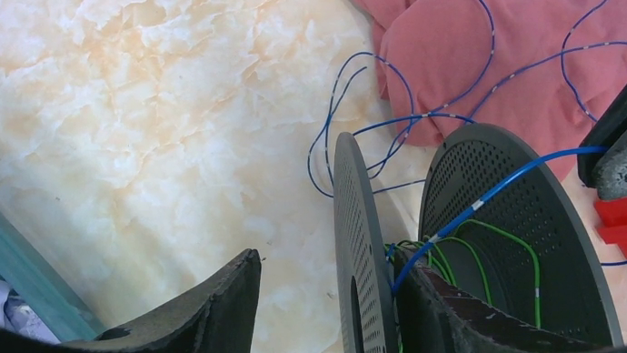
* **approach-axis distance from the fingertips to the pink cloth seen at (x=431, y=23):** 0.198m
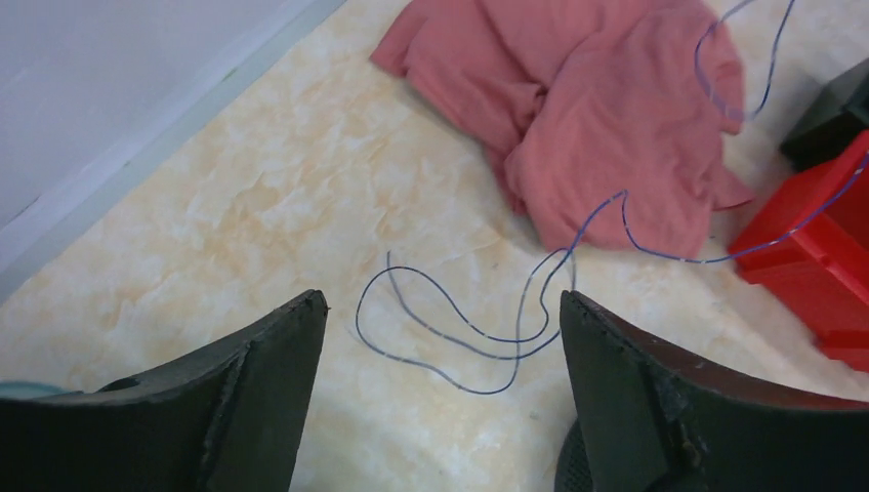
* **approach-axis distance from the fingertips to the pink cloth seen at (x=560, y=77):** 0.248m
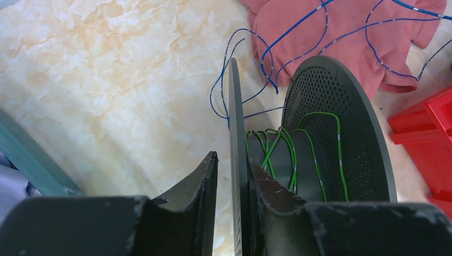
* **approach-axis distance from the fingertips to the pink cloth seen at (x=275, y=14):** 0.188m
